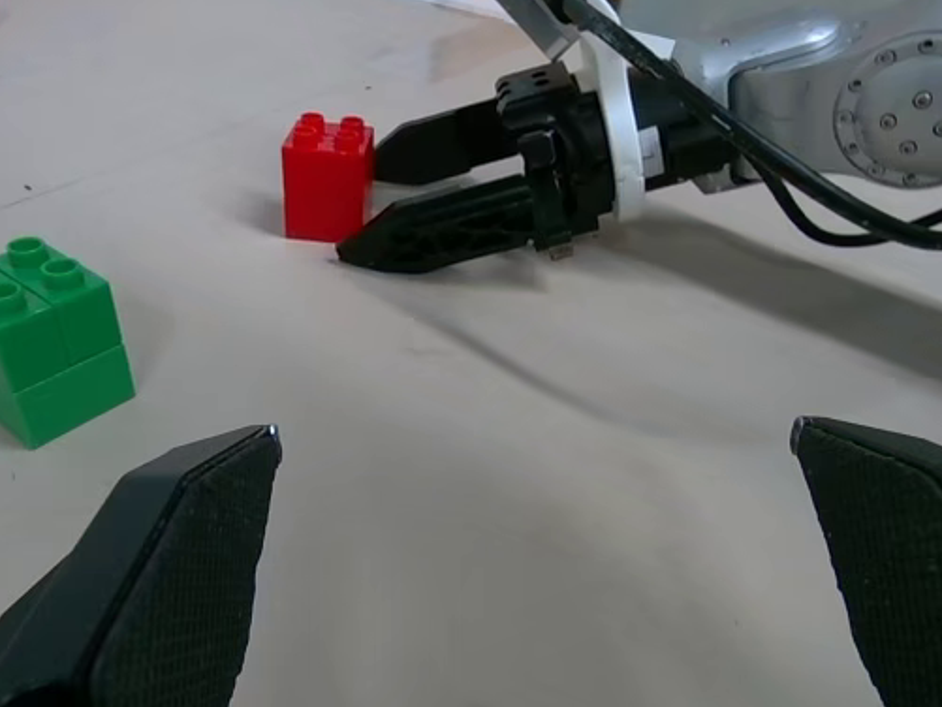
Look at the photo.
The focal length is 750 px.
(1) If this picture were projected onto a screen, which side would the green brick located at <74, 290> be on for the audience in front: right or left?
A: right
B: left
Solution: B
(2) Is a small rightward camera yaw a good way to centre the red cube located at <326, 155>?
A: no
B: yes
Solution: A
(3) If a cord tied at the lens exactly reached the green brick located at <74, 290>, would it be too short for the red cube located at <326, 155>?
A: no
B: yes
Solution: B
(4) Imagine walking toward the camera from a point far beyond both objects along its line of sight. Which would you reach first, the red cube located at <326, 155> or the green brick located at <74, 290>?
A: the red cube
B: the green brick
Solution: A
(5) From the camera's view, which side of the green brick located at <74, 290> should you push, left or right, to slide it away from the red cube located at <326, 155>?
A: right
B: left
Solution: A
